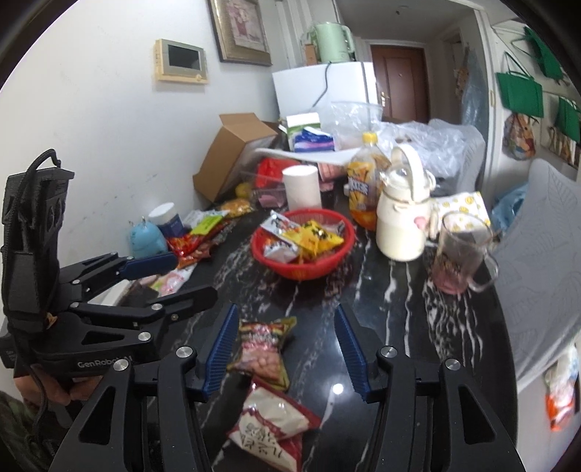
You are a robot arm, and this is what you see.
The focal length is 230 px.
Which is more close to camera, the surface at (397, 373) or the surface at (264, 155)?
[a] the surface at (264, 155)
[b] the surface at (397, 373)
b
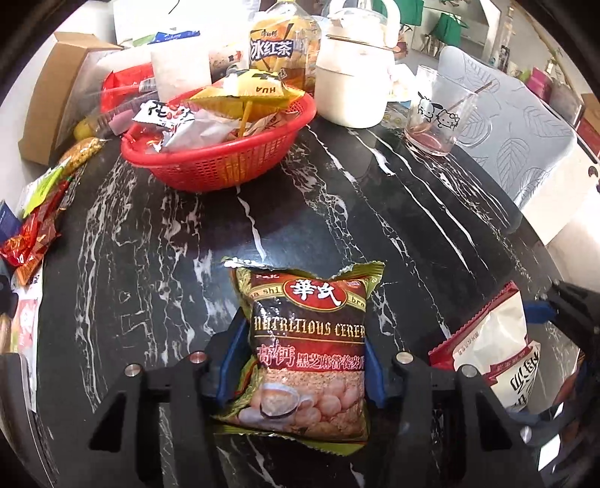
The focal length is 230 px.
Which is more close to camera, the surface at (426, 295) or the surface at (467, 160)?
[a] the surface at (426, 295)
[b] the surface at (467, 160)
a
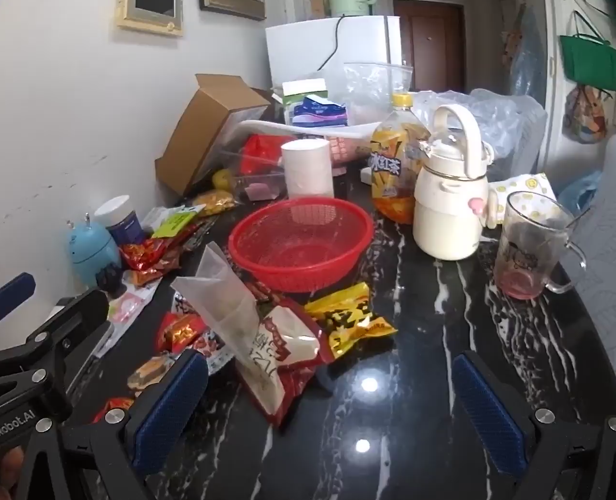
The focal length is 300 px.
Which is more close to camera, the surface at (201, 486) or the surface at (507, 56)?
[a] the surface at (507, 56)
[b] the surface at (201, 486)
b
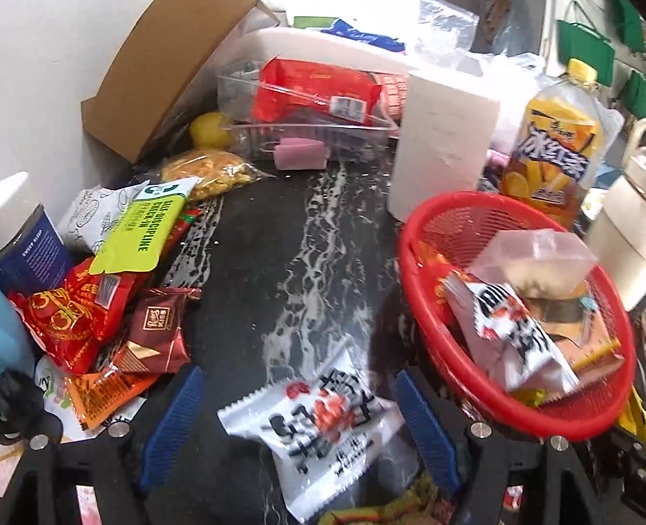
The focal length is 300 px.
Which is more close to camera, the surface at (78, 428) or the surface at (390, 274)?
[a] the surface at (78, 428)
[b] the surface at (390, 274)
a
